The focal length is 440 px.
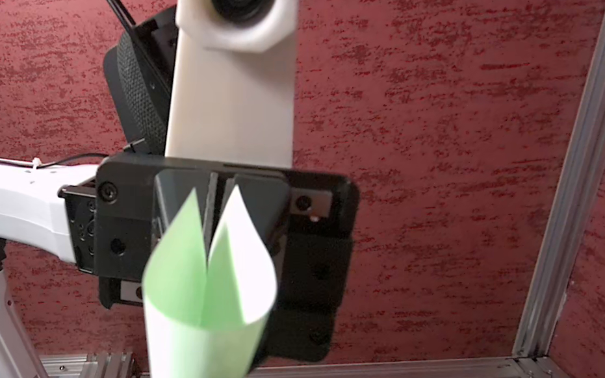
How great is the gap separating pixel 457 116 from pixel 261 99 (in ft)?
2.048

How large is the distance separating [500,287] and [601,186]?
7.66 inches

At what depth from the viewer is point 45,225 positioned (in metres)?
0.263

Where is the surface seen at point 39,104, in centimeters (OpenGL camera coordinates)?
(-39.6, 12.6, -60.8)

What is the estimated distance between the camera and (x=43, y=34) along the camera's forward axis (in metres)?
0.585

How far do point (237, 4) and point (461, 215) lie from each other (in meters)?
0.718

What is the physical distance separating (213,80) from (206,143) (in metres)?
0.023

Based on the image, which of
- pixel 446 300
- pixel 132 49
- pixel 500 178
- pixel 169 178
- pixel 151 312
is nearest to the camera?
pixel 151 312

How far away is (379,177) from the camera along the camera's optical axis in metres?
0.757

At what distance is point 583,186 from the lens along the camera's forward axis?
80.1 cm

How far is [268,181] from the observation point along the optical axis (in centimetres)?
15.0

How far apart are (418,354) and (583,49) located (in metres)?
0.500

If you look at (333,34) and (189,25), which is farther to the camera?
(333,34)

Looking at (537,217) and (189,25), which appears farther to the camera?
(537,217)

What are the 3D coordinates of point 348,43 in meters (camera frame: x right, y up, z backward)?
(0.052, 0.184, -0.688)

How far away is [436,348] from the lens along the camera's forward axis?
0.884 meters

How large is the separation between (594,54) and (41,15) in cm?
76.6

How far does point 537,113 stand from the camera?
77.7 cm

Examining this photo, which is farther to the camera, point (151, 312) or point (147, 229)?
point (147, 229)

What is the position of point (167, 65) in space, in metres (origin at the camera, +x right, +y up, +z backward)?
(-0.068, 0.057, -0.219)

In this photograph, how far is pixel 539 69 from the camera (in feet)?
2.484

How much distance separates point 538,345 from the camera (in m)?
0.883

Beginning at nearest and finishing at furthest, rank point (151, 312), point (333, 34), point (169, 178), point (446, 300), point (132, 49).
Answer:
point (151, 312) < point (169, 178) < point (132, 49) < point (333, 34) < point (446, 300)
